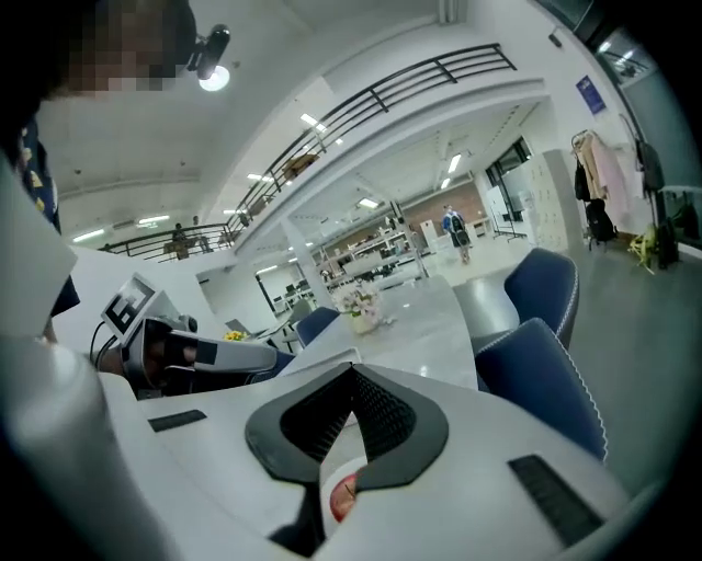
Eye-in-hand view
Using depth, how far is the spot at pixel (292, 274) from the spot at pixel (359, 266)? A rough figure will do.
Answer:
15 ft
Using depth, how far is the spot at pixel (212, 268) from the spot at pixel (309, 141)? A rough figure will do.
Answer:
12 ft
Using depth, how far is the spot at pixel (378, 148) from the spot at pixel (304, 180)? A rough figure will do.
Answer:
5 ft
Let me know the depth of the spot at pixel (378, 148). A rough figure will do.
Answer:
7 ft
